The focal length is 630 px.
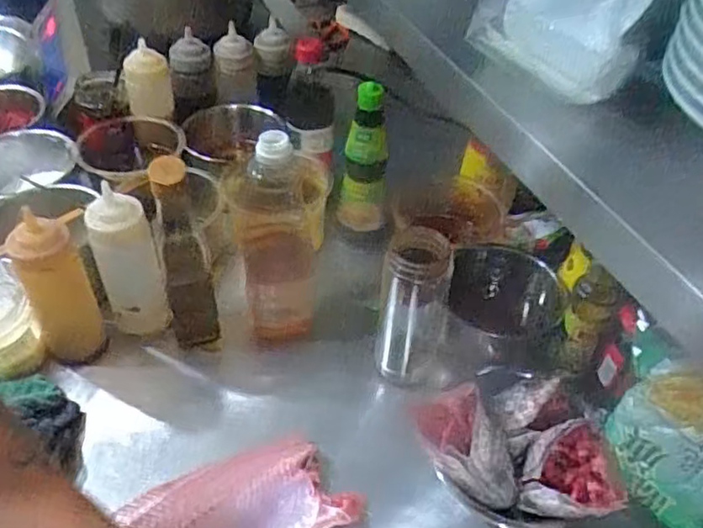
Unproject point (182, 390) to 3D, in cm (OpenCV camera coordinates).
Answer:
(-18.4, 13.8, 69.4)

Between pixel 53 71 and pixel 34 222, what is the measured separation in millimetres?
517

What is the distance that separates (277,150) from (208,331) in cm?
23.5

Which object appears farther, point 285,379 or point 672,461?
point 285,379

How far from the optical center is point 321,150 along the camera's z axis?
84.2 centimetres

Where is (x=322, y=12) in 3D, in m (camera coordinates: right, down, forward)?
(-0.067, -0.578, 1.454)

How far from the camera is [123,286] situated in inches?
26.59

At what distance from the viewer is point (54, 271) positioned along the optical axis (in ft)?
1.95

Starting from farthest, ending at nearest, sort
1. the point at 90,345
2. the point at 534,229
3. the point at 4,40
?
the point at 4,40 > the point at 534,229 > the point at 90,345

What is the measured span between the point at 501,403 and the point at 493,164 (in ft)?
1.10

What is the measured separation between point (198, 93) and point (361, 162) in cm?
30.9

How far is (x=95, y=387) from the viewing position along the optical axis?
2.233 ft

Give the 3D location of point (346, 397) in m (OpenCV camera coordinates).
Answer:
(-0.005, 0.147, 0.697)

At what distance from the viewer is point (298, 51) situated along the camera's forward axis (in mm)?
843

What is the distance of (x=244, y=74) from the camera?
94.4cm

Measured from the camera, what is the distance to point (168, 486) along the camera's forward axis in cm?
58.0

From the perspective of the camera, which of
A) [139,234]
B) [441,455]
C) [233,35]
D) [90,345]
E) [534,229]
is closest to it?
[441,455]

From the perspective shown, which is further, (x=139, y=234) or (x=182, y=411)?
(x=182, y=411)

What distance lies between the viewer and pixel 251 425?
0.70 meters

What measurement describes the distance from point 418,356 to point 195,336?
0.821 ft

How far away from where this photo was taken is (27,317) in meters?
0.66

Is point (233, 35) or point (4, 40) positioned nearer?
point (233, 35)

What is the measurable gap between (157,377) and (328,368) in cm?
18.7
